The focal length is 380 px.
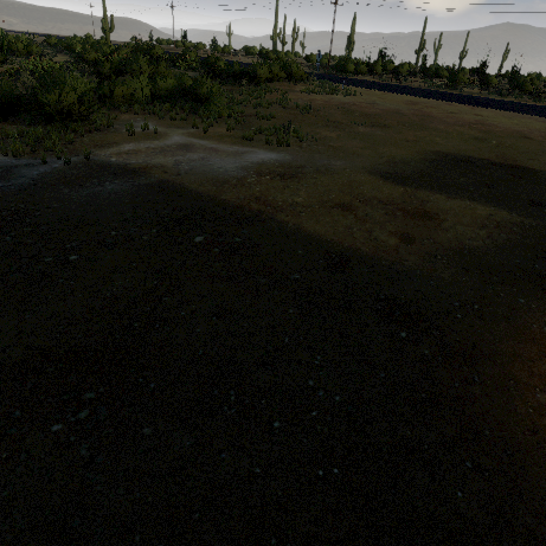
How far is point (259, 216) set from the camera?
8.13 metres

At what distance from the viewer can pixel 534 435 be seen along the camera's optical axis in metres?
3.70

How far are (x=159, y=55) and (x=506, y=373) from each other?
158ft

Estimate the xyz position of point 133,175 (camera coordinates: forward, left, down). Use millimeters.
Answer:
(10084, 3686, -2608)

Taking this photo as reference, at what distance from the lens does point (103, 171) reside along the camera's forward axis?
10.3 meters

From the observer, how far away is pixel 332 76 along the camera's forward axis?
134ft

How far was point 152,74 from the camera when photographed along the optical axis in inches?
1071

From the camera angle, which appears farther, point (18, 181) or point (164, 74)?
point (164, 74)

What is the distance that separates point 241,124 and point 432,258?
12.8 metres

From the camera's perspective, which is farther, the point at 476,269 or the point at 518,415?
the point at 476,269

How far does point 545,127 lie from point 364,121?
10.5m

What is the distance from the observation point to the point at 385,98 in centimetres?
2620

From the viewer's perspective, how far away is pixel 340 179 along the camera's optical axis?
1036cm

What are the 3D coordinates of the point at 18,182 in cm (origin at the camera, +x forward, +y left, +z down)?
(930, 607, -219)

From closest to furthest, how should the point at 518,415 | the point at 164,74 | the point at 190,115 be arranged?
the point at 518,415 → the point at 190,115 → the point at 164,74

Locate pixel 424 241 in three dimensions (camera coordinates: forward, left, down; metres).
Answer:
(7.47, -3.08, -0.66)

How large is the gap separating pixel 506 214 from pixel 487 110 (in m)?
19.9

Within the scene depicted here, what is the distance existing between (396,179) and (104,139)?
1017cm

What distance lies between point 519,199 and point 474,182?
1439mm

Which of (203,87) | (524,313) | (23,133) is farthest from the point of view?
(203,87)

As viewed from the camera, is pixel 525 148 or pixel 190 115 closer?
pixel 525 148

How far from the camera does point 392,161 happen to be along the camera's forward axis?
12.4 meters

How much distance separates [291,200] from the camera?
8.98 m
